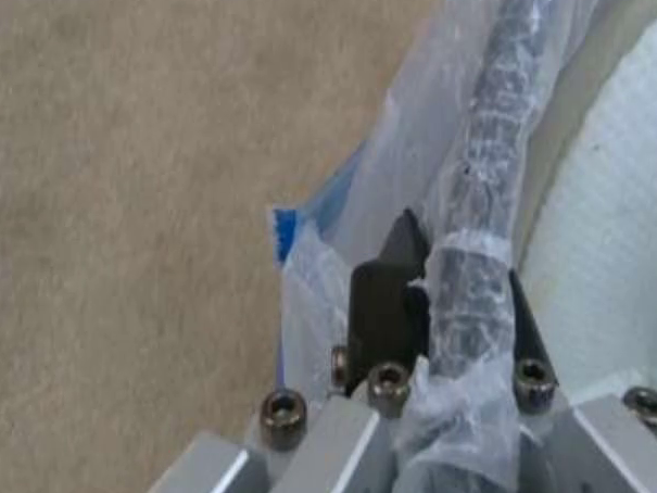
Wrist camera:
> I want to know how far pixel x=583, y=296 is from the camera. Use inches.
6 inches
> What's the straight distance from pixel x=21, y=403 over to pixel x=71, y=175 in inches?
5 inches
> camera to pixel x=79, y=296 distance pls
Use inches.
16 inches
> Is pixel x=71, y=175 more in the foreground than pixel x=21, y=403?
Nope
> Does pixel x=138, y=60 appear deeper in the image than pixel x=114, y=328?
Yep
